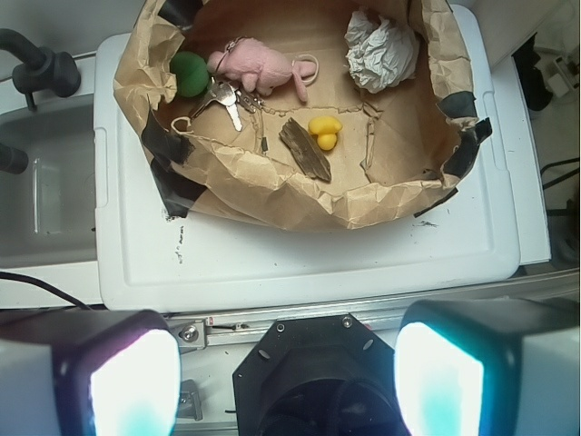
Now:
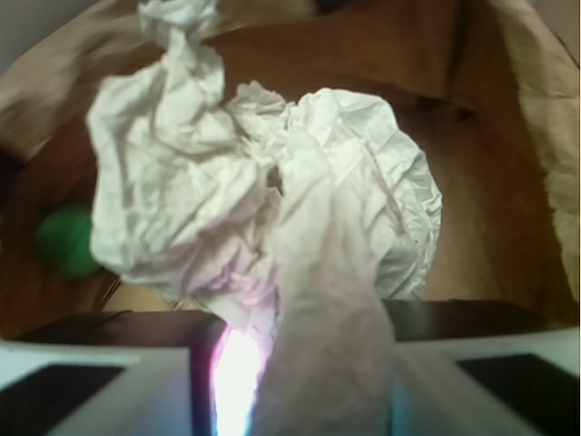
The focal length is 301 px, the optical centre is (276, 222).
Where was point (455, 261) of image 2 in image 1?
[400, 120]
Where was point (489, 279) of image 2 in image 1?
[416, 133]
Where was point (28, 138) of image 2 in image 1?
out of view
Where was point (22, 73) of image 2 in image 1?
out of view
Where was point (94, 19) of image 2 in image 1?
out of view
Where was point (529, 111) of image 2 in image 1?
[424, 16]
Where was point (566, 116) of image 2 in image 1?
[436, 19]
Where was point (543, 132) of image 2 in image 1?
[428, 24]
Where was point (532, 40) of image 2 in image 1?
out of view
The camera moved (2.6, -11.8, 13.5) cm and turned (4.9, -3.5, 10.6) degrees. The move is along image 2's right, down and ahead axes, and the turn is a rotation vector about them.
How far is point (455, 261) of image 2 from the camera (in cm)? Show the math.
Same point in image 1: (400, 120)
Lens distortion: small
With the camera's turn undone = (400, 120) rotated by (-4.9, 3.5, -10.6) degrees = (399, 123)
Parallax in y = 123 - 261 = -138 px
Pixels from centre = 123 - 222 = -99 px
Depth = (focal length * move down - pixels from centre * move ahead) / parallax = (301 * (-11.8) - (-99) * 13.5) / (-138) = (-3551.8 - (-1336.5)) / (-138) = -2215.3 / (-138) = 16.1 cm
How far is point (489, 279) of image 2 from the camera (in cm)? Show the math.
Same point in image 1: (416, 133)
Lens distortion: too large to triangulate
Estimated depth: about 15.0 cm
